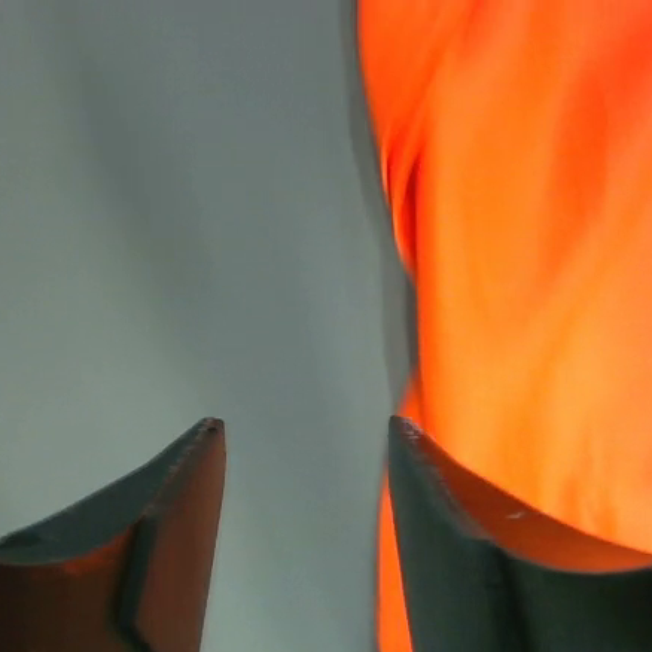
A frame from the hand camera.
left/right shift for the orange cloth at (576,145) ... 11 centimetres right
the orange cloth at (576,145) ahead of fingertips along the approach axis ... 13 centimetres
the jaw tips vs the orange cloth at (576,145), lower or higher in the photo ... lower
